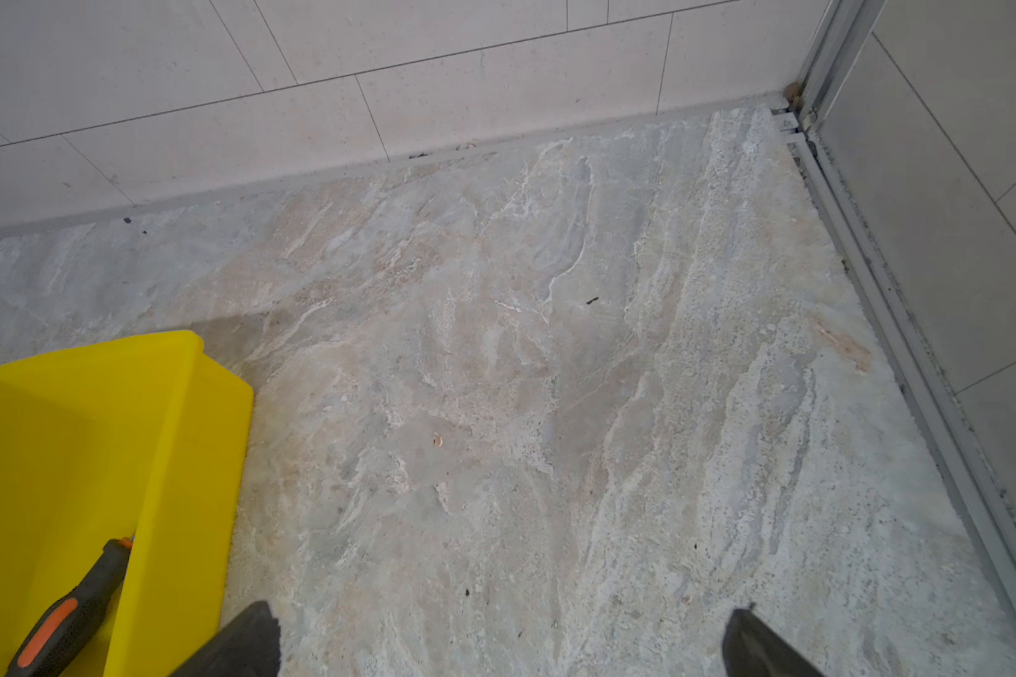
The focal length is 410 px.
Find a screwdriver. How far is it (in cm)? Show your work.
Position in the image: (71, 621)
Endpoints: (54, 602), (93, 635)
Apparent size = sqrt((93 - 54)**2 + (635 - 602)**2) = 51 px
Physical size ~ 3.4 cm
Distance = focal length * physical size / apparent size = 410 * 3.4 / 51 = 27.3 cm
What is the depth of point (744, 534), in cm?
26.5
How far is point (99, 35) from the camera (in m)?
0.372
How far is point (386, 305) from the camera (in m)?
0.380
